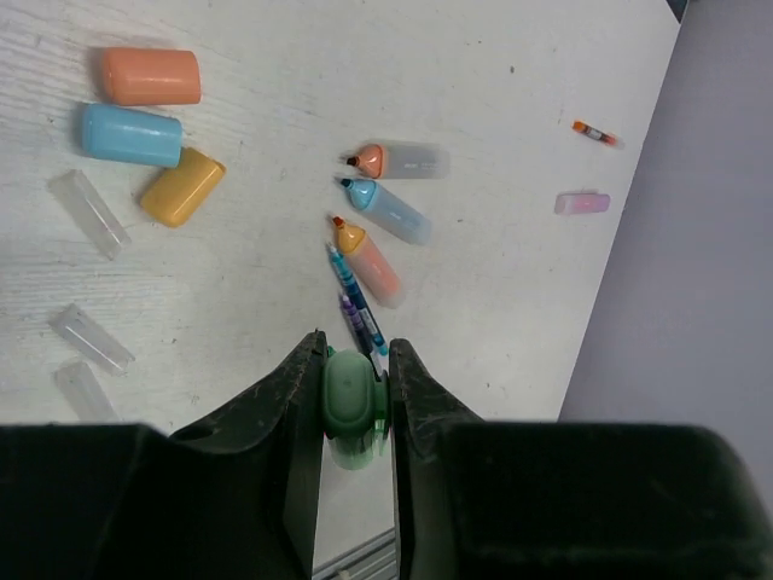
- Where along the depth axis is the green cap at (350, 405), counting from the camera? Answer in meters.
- roughly 0.119 meters
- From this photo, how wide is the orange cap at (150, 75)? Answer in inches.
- roughly 0.9 inches
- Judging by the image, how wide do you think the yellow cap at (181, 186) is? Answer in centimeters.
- roughly 2.4 centimeters
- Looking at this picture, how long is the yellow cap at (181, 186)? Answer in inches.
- roughly 1.6 inches
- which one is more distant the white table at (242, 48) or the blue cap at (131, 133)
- the white table
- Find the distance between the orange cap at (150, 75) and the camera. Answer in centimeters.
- roughly 20.9 centimeters
